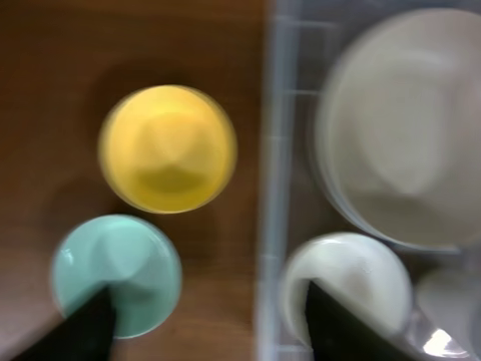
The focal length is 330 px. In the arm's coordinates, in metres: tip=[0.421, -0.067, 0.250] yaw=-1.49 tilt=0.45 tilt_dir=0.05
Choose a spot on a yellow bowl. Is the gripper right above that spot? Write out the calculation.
Yellow bowl: at (166, 136)
Going straight down, the gripper lands at: (209, 211)
Offset right in the picture ≈ -0.046 m
Offset up in the picture ≈ 0.079 m
Picture right, in the arm's axes = (cos(yaw), sin(yaw)) = (cos(-1.49), sin(-1.49)) = (0.081, -0.997)
Picture up, in the arm's axes = (-sin(yaw), cos(yaw)) = (0.997, 0.081)
Move = offset right × picture right + offset up × picture up = -0.046 × (0.081, -0.997) + 0.079 × (0.997, 0.081) = (0.075, 0.052) m
Goal = tip + move = (0.421, -0.067) + (0.075, 0.052) = (0.496, -0.015) m
Distance to move = √(0.075² + 0.052²) = 0.091 m
Lined up (within 0.02 m)? 0.091 ≥ 0.02, so no
